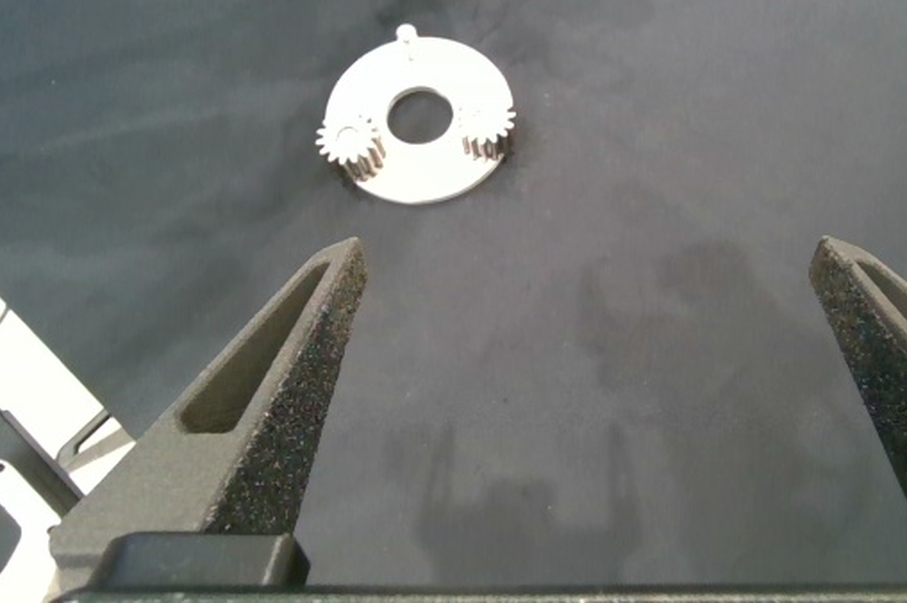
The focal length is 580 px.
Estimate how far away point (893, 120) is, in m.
0.435
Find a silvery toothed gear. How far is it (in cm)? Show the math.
Location: (413, 173)
Edge pixels: (332, 90), (506, 150)
Apparent span = sqrt((506 - 332)^2 + (150 - 90)^2) = 184 px
True span: about 13.9 cm
Distance = focal length * true span / apparent span = 580 * 13.9 / 184 = 43.8 cm
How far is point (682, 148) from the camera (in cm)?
42.7
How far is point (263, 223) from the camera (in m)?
0.410
